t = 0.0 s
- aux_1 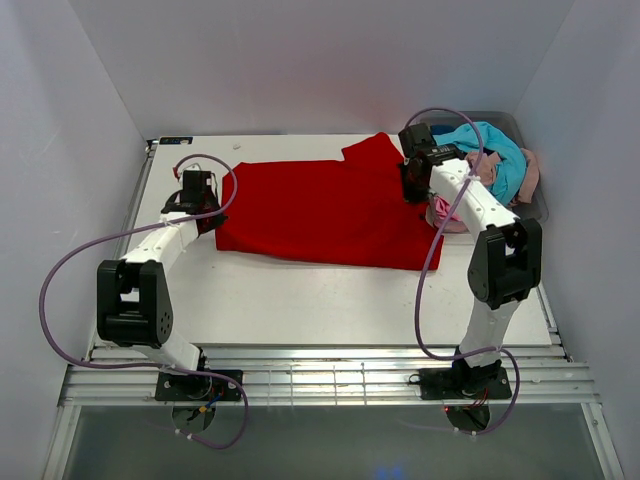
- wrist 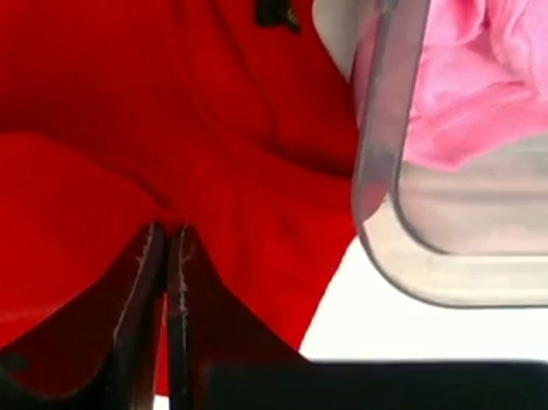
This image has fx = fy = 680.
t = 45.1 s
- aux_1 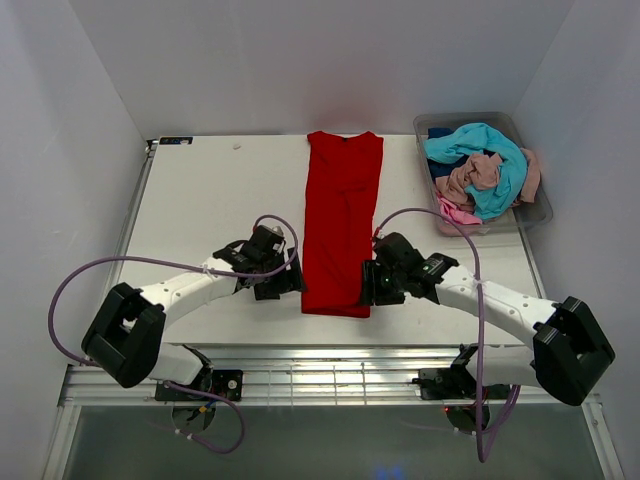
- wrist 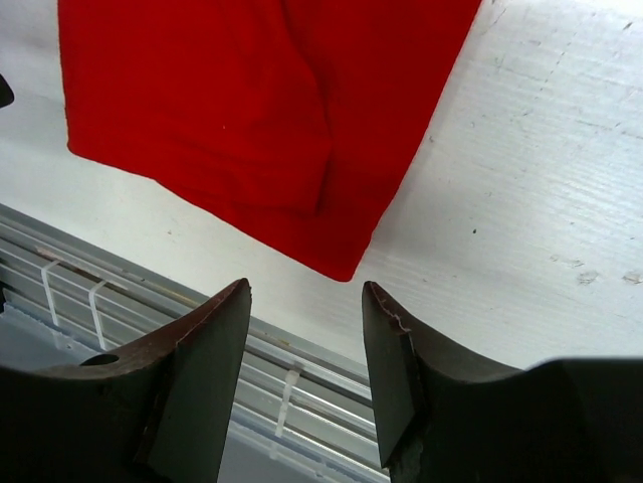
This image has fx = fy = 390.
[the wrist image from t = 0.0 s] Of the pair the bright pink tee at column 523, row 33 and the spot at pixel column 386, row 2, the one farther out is the bright pink tee at column 523, row 33.
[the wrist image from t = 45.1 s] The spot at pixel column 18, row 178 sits 26.4 cm from the camera.
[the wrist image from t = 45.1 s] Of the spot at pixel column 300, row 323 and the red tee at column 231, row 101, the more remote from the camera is the spot at pixel column 300, row 323.
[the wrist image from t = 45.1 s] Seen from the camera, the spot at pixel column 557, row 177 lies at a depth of 14.5 cm.
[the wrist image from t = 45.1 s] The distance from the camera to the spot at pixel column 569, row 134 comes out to 13.7 cm.
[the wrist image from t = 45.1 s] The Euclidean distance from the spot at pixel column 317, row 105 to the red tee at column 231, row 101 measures 4.2 cm.
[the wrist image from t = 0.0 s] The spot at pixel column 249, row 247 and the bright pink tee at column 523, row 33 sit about 13.3 cm from each other.
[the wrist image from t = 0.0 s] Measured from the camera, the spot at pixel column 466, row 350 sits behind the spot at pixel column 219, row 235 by 6.7 cm.
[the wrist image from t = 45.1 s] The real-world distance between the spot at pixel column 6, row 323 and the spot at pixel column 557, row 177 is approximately 46.7 cm.
